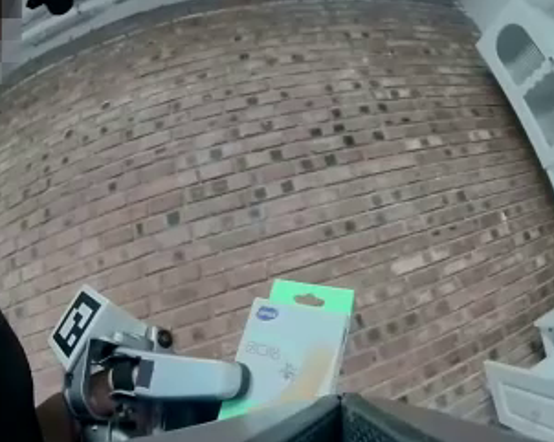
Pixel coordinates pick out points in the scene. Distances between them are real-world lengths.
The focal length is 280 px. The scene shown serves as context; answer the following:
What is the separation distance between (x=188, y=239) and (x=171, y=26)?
0.99m

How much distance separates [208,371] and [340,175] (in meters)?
0.82

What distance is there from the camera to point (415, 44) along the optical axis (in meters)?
1.11

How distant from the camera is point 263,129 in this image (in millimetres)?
960

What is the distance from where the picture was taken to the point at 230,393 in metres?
0.16

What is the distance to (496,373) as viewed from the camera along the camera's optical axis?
0.54 m

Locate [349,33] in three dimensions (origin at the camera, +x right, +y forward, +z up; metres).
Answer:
(0.283, 1.116, 0.846)

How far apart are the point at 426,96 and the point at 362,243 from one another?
2.344 ft

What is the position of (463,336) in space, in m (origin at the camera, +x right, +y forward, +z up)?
(0.605, 0.728, -0.377)

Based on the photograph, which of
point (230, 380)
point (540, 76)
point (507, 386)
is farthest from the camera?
point (540, 76)

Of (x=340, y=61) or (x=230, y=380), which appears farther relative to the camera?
(x=340, y=61)

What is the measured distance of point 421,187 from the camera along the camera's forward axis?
88.7 centimetres

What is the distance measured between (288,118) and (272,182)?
10.02 inches

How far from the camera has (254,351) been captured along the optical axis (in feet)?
0.60

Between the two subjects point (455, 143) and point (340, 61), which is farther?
point (340, 61)

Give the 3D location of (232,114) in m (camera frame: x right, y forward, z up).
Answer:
(-0.164, 0.980, 0.372)

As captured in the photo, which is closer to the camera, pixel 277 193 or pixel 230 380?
pixel 230 380

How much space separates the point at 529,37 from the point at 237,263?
52.81 inches

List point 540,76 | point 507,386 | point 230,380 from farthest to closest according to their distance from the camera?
point 540,76, point 507,386, point 230,380

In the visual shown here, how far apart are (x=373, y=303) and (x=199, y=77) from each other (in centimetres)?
102.4

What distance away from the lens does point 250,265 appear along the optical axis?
0.82m

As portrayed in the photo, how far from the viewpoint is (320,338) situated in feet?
0.57

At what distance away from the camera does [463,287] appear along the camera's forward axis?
779mm
